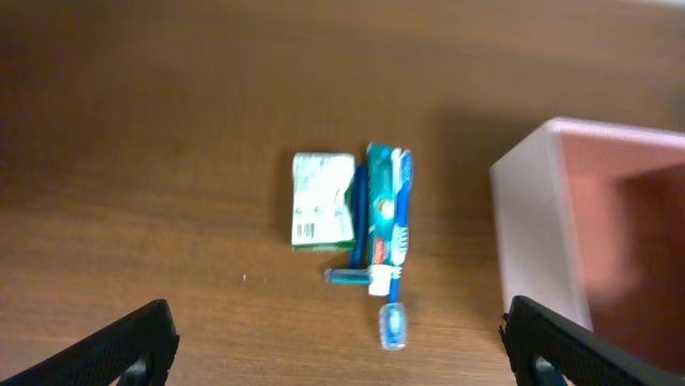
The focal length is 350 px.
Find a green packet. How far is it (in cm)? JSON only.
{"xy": [322, 169], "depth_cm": 31.5}
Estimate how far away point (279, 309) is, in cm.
29.8
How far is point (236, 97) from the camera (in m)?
0.37
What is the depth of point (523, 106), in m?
0.41
